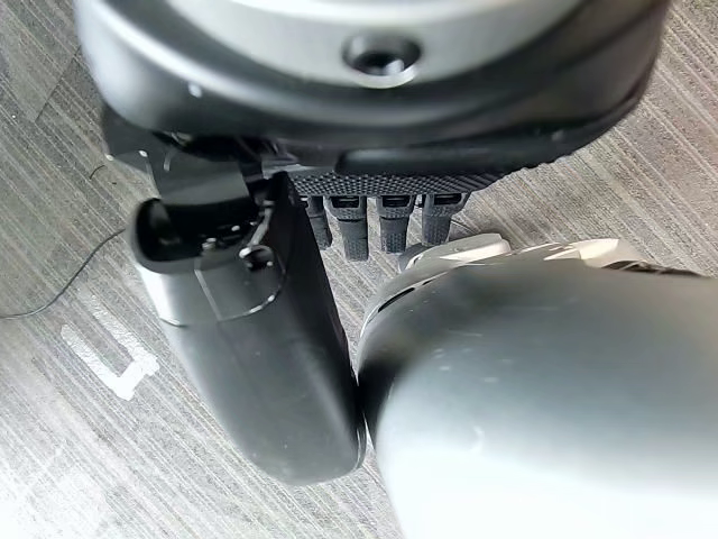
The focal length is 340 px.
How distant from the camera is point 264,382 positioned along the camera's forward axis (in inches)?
2.66

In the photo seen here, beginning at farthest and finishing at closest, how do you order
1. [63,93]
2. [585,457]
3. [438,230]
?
[63,93] → [438,230] → [585,457]

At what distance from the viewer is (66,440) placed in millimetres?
821

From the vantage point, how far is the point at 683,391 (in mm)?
60

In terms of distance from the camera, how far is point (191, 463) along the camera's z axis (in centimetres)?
75.3

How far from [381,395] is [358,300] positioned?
525 millimetres

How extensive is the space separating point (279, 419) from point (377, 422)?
0.121 ft

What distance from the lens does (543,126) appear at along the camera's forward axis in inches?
2.16

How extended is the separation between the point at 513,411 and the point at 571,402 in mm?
11

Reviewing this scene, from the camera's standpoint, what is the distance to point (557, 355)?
0.076m

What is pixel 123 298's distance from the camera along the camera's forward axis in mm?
710

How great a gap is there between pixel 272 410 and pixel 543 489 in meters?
0.056

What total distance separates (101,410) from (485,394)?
97.1 cm

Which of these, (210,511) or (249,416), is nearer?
(249,416)

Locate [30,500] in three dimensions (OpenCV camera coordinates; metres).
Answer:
(-0.878, 0.585, 0.893)

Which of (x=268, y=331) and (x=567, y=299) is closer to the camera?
(x=268, y=331)

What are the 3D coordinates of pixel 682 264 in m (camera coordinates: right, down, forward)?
(0.587, -0.033, 0.608)

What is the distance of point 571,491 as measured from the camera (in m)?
0.062

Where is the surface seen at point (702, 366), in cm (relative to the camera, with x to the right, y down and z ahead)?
(6.4, 1.6, 6.2)

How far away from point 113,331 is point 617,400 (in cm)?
88.3

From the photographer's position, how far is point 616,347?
2.83 inches

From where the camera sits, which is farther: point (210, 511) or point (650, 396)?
point (210, 511)

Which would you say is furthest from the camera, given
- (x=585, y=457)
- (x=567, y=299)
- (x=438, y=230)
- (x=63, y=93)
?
(x=63, y=93)
